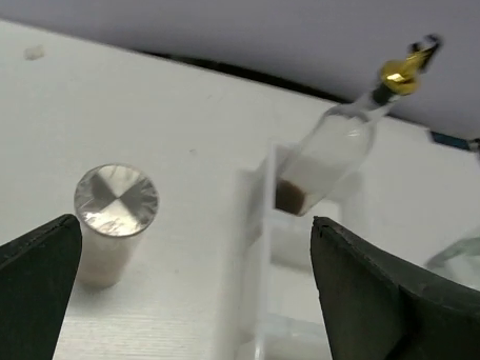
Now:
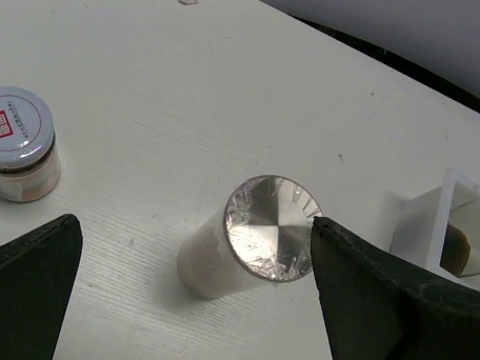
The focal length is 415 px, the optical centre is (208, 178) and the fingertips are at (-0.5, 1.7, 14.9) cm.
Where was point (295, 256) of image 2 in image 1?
[135, 216]
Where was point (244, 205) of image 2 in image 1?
[87, 189]
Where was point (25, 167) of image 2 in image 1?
out of view
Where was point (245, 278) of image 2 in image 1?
[104, 243]
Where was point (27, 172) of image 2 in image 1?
out of view
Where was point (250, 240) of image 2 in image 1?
[97, 213]
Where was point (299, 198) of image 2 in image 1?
[131, 176]
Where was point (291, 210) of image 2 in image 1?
[125, 184]
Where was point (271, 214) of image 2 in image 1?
[109, 190]
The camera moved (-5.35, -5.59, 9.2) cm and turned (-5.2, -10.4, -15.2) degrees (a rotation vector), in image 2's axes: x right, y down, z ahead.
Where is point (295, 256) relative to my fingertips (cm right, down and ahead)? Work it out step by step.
In image 1: (135, 216)
Lens distortion: small
With the camera's turn undone = (135, 216) rotated by (5.2, 10.4, 15.2) degrees = (208, 168)
Shift in y = 168 − 256 = -88 px
Pixels from centre = 168 − 178 = -10 px
Depth = (focal length × move down − pixels from centre × move ahead) / shift = (415 × (-5.59) − (-10) × 9.2) / (-88) = (-2319.85 − (-92)) / (-88) = -2227.85 / (-88) = 25.3 cm
Right of the camera = (x − centre x) × depth / focal length = (295 − 208) × 25.3 / 415 = 5.3 cm
Down from the camera = (y − centre y) × depth / focal length = (256 − 178) × 25.3 / 415 = 4.8 cm
Offset = (right, down, depth) − fingertips = (5.3, 4.8, 25.3) − (-0.5, 1.7, 14.9) = (5.8, 3.1, 10.4) cm
Between the fingers? no
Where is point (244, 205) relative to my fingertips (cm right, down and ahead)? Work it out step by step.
In image 1: (87, 189)
Lens distortion: small
With the camera's turn undone = (87, 189) rotated by (5.2, 10.4, 15.2) degrees = (170, 130)
Shift in y = 130 − 205 = -75 px
Pixels from centre = 130 − 178 = -48 px
Depth = (focal length × move down − pixels from centre × move ahead) / shift = (415 × (-5.59) − (-48) × 9.2) / (-75) = (-2319.85 − (-441.6)) / (-75) = -1878.25 / (-75) = 25.0 cm
Right of the camera = (x − centre x) × depth / focal length = (244 − 208) × 25.0 / 415 = 2.2 cm
Down from the camera = (y − centre y) × depth / focal length = (205 − 178) × 25.0 / 415 = 1.6 cm
Offset = (right, down, depth) − fingertips = (2.2, 1.6, 25.0) − (-0.5, 1.7, 14.9) = (2.7, -0.1, 10.1) cm
Between the fingers? no
